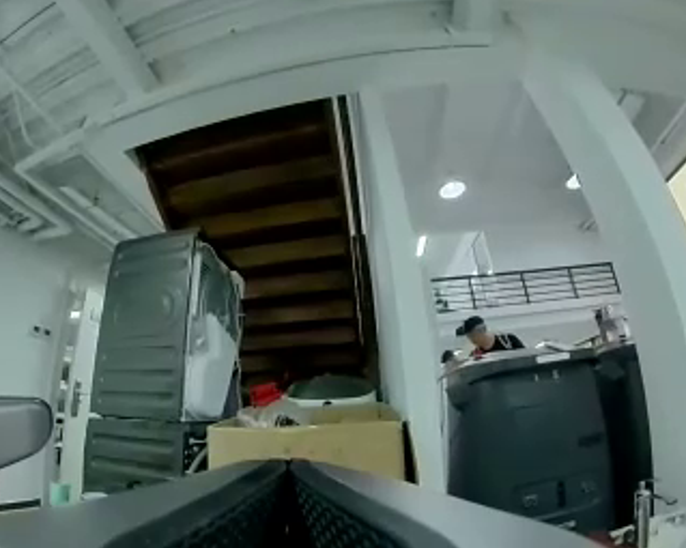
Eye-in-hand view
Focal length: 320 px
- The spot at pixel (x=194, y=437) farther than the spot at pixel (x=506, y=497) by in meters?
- 0.16 m farther.
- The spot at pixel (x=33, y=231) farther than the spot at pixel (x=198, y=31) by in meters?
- 0.63 m farther.
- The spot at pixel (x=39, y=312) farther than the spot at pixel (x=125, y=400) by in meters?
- 0.94 m farther.
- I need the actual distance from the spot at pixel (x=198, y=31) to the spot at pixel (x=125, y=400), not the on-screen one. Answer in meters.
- I'd say 1.73 m.
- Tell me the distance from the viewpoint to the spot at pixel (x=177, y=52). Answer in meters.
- 1.39 m or so.
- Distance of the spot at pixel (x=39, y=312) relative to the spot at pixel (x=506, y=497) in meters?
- Approximately 3.25 m.
